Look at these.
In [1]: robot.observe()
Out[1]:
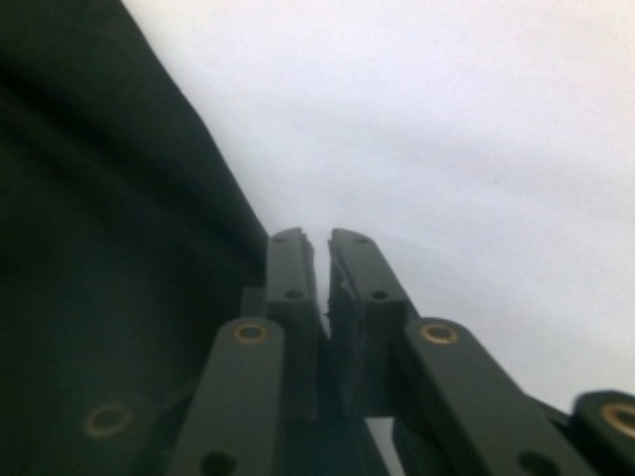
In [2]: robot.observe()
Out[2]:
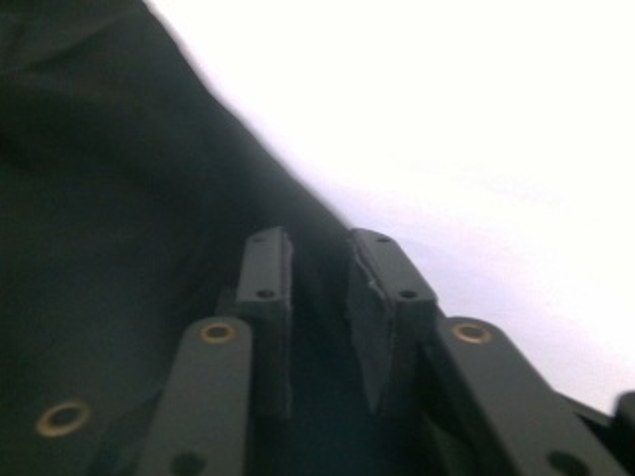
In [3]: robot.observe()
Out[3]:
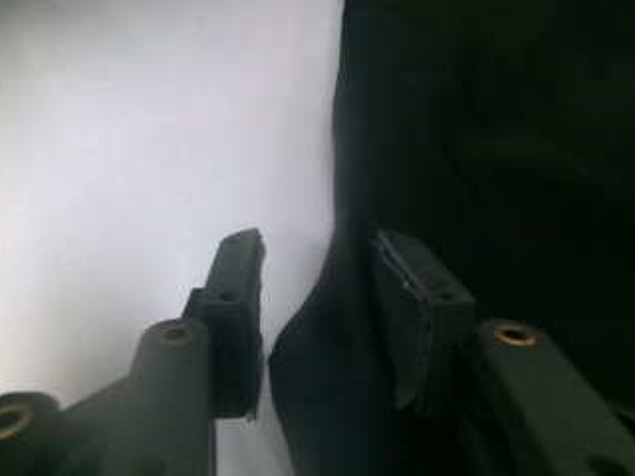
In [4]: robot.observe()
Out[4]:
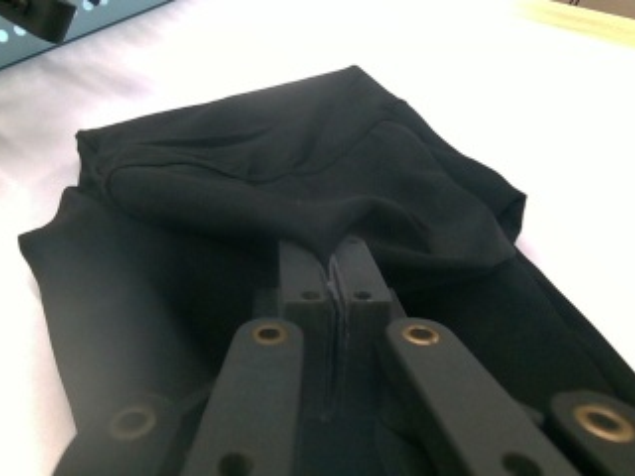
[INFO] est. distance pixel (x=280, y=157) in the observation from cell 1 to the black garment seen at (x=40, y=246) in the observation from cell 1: 89 mm.
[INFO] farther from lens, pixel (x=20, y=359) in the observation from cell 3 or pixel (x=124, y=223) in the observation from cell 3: Pixel (x=124, y=223) in the observation from cell 3.
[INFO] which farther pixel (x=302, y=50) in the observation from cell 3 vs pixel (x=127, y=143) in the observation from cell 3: Pixel (x=302, y=50) in the observation from cell 3.
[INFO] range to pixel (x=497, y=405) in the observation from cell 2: 55 mm.
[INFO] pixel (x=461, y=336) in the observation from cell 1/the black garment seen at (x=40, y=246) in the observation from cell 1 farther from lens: The black garment seen at (x=40, y=246) in the observation from cell 1.
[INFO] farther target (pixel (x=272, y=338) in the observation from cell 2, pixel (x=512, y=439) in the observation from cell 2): Pixel (x=272, y=338) in the observation from cell 2.
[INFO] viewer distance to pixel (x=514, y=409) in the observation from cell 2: 54 mm.
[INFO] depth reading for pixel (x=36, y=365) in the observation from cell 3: 118 mm.
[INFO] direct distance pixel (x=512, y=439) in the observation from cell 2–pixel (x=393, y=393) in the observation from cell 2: 30 mm.
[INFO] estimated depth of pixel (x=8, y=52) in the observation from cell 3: 193 mm.
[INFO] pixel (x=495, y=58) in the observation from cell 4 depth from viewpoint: 323 mm.
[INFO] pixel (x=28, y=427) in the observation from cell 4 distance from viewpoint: 152 mm.
